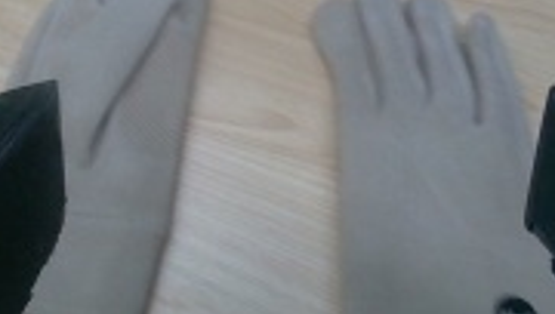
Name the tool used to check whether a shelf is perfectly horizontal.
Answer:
A spirit level
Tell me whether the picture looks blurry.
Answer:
Yes, the picture looks blurry.
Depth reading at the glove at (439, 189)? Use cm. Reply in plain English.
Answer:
26.3 centimeters, roughly.
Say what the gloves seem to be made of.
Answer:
Soft fabric
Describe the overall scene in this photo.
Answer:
Two greyish-beige gloves lie side by side on a light, wood-patterned surface. Dark gripper parts show at the left and right edges, and a small dark round object is near the bottom right. The picture is rather blurry.
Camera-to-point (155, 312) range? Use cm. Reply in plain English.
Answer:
That's 24.9 centimeters.
